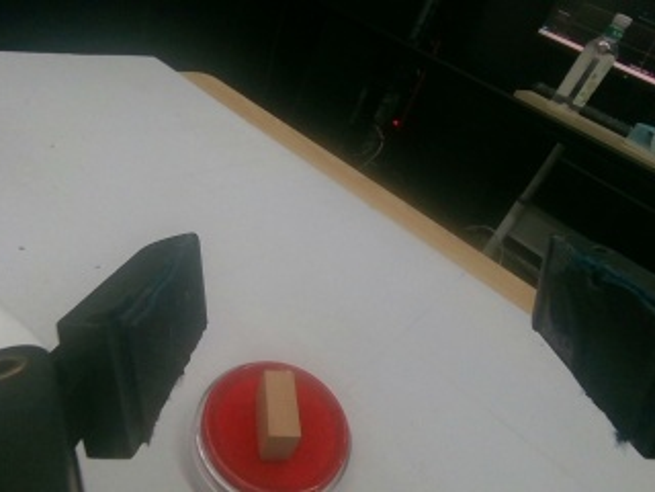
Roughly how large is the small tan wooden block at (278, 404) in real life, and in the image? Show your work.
Physical size ≈ 3.9 cm
Endpoints: (278, 372), (278, 460)
Size in the image = 460 − 372 = 88 px
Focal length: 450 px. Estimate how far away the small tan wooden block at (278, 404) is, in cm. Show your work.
Distance from the camera = focal length × physical size / size in the image = 450 × 3.9 / 88 = 19.9 cm
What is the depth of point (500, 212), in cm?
169.1
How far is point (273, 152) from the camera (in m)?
0.508
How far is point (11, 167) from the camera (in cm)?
33.1
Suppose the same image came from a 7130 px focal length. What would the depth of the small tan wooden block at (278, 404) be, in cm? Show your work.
Distance from the camera = focal length × physical size / size in the image = 7130 × 3.9 / 88 = 316.0 cm
